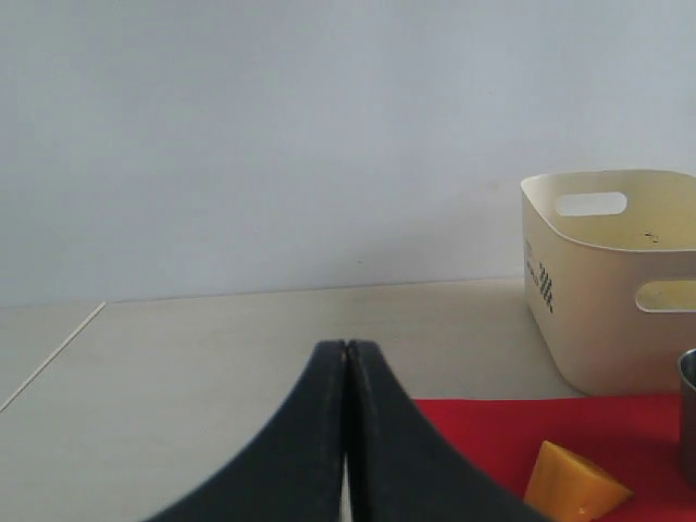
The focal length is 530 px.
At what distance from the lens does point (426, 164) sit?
64.7cm

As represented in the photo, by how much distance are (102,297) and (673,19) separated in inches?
30.13

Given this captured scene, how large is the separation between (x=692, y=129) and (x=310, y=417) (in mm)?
686

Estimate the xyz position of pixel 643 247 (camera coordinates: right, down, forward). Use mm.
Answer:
(334, 12, 608)

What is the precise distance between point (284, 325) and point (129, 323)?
200mm

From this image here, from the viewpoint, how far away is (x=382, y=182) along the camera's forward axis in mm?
660

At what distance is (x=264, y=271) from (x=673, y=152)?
0.52m

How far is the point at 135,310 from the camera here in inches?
27.62

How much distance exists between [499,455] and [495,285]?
0.30 meters

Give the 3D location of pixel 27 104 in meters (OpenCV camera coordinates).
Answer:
(-0.378, -0.157, 0.643)

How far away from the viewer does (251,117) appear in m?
0.64

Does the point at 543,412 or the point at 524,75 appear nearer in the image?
the point at 543,412

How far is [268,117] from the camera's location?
2.086 feet

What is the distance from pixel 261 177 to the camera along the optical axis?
0.67 m

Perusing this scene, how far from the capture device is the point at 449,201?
663 mm

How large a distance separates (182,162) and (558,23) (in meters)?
0.46

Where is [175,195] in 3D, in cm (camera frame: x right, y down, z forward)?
(-21.5, -5.3, 67.7)

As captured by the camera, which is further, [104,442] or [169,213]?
[169,213]

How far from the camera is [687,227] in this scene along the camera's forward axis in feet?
1.84

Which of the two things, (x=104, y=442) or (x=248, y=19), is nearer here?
(x=104, y=442)

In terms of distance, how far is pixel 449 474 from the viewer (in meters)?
0.07
